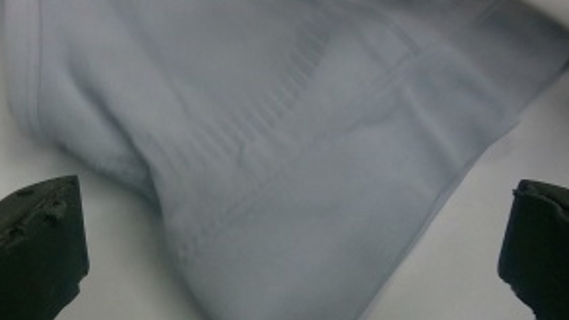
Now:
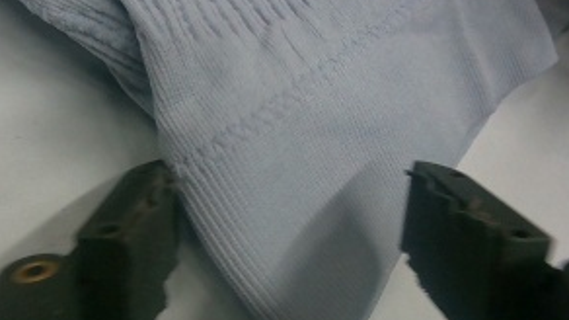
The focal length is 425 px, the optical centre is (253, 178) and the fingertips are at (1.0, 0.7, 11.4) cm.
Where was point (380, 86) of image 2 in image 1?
[338, 173]
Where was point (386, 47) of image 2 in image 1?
[342, 142]
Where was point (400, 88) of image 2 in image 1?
[361, 171]
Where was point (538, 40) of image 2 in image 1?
[496, 108]
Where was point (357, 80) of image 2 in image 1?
[316, 172]
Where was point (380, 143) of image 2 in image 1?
[341, 216]
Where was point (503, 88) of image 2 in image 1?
[469, 154]
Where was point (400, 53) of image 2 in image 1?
[355, 144]
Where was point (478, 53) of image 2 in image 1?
[436, 129]
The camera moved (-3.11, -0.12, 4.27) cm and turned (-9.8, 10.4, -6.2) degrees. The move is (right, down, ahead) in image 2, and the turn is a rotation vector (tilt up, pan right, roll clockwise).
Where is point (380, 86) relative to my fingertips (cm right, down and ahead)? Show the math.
Match in image 1: (338, 173)
Lens distortion: small
Corrected for the turn = (338, 173) rotated by (9.8, -10.4, 6.2) degrees = (264, 105)
Parallax in x = 264 - 380 = -116 px
Pixels from centre = 264 - 253 = 11 px
Depth = (focal length * move right - pixels from centre * move ahead) / parallax = (425 * (-3.11) - 11 * 4.27) / (-116) = (-1321.75 - 46.97) / (-116) = -1368.72 / (-116) = 11.8 cm
Right of the camera = (x - centre x) * depth / focal length = (380 - 253) * 11.8 / 425 = 3.5 cm
Down from the camera = (y - centre y) * depth / focal length = (86 - 178) * 11.8 / 425 = -2.6 cm
From the fingertips = (right, down, depth) - fingertips = (3.5, -2.6, 11.8) - (1.0, 0.7, 11.4) = (2.5, -3.3, 0.4) cm
Between the fingers? no
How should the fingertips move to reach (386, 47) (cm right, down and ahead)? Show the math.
Match in image 1: (342, 142)
Lens distortion: small
Corrected for the turn = (342, 142) rotated by (9.8, -10.4, 6.2) degrees = (272, 74)
Parallax in x = 272 - 386 = -114 px
Pixels from centre = 272 - 253 = 19 px
Depth = (focal length * move right - pixels from centre * move ahead) / parallax = (425 * (-3.11) - 19 * 4.27) / (-114) = (-1321.75 - 81.13) / (-114) = -1402.88 / (-114) = 12.3 cm
Right of the camera = (x - centre x) * depth / focal length = (386 - 253) * 12.3 / 425 = 3.8 cm
Down from the camera = (y - centre y) * depth / focal length = (47 - 178) * 12.3 / 425 = -3.8 cm
From the fingertips = (right, down, depth) - fingertips = (3.8, -3.8, 12.3) - (1.0, 0.7, 11.4) = (2.8, -4.5, 0.9) cm
Between the fingers? no
